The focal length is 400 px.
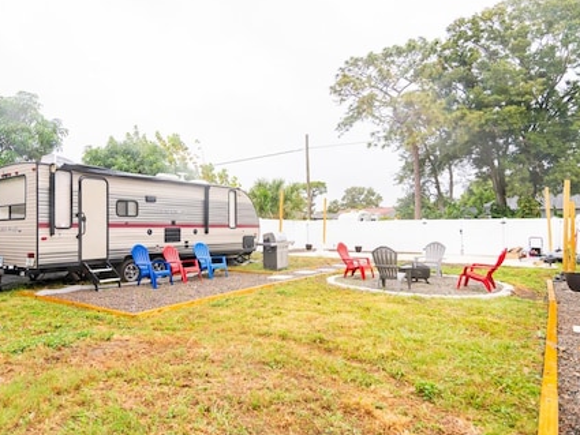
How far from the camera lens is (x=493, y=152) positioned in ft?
96.5

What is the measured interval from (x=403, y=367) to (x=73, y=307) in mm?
5915

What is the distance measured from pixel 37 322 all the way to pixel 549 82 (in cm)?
3081

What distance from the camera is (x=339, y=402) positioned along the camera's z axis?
3493 mm

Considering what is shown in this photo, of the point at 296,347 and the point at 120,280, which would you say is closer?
the point at 296,347

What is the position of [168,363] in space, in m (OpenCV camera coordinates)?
(-1.33, 1.60, 4.24)

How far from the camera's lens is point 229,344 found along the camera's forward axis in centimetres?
501

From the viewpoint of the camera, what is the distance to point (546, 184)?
26.8 metres

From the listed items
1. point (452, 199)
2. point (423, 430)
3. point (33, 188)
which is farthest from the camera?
point (452, 199)

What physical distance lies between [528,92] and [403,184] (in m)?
11.6

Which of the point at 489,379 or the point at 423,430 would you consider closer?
the point at 423,430

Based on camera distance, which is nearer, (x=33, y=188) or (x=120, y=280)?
(x=33, y=188)

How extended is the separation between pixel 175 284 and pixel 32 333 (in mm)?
4616

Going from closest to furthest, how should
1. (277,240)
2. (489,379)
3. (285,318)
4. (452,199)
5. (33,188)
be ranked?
(489,379), (285,318), (33,188), (277,240), (452,199)

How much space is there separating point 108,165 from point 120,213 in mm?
7876

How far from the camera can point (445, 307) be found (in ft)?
24.8

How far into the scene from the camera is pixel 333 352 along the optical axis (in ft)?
16.0

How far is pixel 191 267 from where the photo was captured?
11.5 metres

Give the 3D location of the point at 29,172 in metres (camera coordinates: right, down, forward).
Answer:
(-5.62, -0.97, 8.09)

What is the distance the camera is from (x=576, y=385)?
411 cm

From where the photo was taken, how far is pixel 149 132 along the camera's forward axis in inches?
1160

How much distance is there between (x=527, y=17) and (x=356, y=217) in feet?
52.5

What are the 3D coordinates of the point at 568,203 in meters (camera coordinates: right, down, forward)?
(6.73, -0.32, 10.81)
